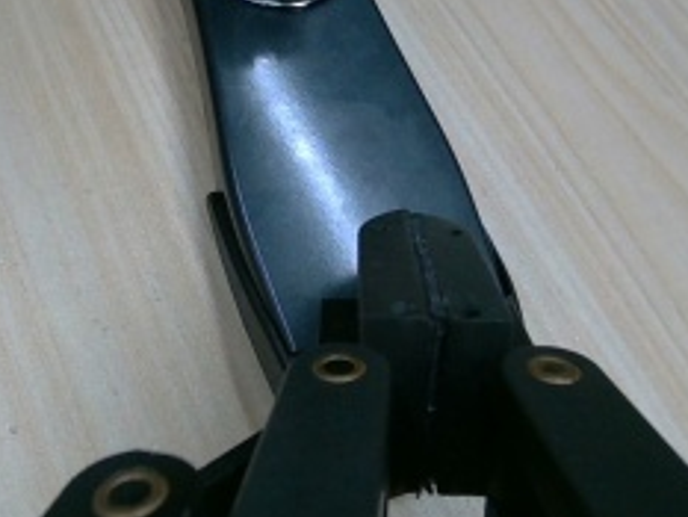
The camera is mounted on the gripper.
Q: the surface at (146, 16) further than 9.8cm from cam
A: Yep.
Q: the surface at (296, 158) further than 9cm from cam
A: Yep.
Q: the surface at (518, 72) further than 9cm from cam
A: Yep.
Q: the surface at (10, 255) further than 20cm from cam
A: Nope.
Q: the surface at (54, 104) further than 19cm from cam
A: Nope.
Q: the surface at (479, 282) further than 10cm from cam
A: Nope.
